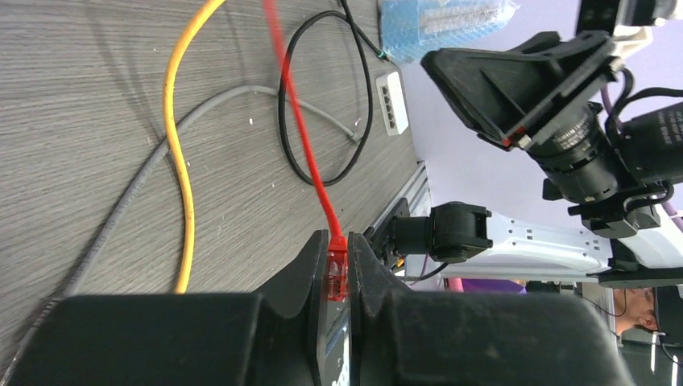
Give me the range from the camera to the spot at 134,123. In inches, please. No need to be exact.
8

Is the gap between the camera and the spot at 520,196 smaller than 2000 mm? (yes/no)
Yes.

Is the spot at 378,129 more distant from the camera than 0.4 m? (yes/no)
Yes.

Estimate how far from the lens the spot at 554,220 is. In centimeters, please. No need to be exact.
77

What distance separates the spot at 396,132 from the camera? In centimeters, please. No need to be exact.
63

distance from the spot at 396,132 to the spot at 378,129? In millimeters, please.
51

